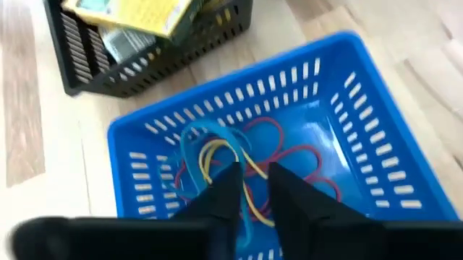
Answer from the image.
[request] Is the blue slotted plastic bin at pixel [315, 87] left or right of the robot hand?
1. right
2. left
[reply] 1.
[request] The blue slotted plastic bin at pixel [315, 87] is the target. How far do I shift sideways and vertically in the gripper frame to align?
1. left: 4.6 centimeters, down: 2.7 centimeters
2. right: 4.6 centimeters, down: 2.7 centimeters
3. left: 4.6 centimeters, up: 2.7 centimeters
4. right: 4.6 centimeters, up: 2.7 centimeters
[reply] 4.
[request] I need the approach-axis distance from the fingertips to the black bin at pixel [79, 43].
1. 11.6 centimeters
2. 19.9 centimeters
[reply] 1.
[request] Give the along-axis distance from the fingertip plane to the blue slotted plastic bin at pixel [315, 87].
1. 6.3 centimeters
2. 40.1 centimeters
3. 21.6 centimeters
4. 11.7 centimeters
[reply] 1.
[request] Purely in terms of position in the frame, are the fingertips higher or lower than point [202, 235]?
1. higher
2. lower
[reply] 1.
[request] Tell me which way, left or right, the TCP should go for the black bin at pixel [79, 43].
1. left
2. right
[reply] 1.
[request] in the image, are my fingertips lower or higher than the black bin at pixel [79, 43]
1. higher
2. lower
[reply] 2.
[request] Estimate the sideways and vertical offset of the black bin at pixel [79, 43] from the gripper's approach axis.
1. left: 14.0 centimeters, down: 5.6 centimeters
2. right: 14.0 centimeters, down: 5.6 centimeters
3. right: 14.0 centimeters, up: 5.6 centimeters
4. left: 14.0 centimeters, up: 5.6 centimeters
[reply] 4.
